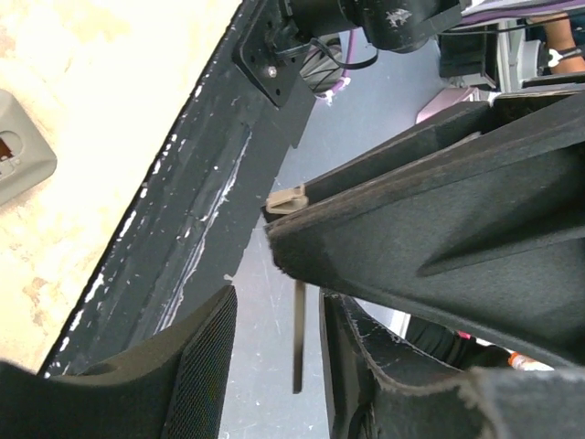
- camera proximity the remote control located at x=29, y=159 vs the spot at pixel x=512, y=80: remote control located at x=29, y=159
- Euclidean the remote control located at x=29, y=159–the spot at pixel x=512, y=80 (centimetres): 135.3
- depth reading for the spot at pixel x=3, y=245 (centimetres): 21.2
